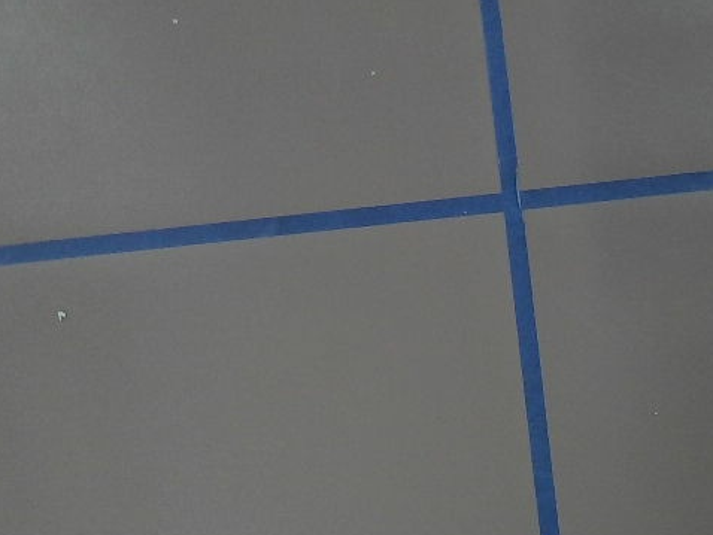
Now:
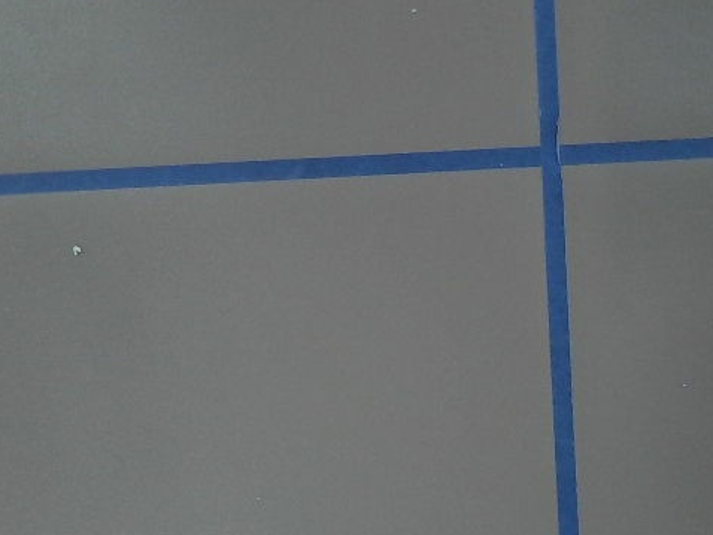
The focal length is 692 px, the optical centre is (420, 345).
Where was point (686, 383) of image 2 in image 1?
[658, 411]
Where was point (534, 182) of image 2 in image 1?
[498, 226]
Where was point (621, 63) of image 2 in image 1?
[573, 110]
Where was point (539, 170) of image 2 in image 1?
[501, 215]
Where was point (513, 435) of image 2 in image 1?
[493, 471]
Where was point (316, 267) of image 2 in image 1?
[294, 319]
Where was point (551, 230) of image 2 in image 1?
[516, 271]
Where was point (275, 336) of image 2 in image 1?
[257, 387]
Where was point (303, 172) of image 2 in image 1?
[276, 229]
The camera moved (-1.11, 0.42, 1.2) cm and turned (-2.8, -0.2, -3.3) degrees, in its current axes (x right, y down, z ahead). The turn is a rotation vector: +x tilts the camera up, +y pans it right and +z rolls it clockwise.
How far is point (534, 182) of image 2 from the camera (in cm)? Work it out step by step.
Match in image 1: (498, 226)
Lens distortion: small
Corrected for the turn = (498, 226) rotated by (2.8, 0.2, 3.3) degrees = (509, 196)
Disparity in x = 509 - 534 = -25 px
Pixels from centre = 509 - 420 = 89 px
Depth = (focal length × move right - pixels from centre × move ahead) / disparity = (692 × (-1.11) - 89 × 1.2) / (-25) = (-768.12 - 106.8) / (-25) = -874.92 / (-25) = 35.0 cm
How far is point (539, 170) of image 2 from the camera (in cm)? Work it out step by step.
Match in image 1: (501, 215)
Lens distortion: small
Corrected for the turn = (501, 215) rotated by (2.8, 0.2, 3.3) degrees = (513, 185)
Disparity in x = 513 - 539 = -26 px
Pixels from centre = 513 - 420 = 93 px
Depth = (focal length × move right - pixels from centre × move ahead) / disparity = (692 × (-1.11) - 93 × 1.2) / (-26) = (-768.12 - 111.6) / (-26) = -879.72 / (-26) = 33.8 cm
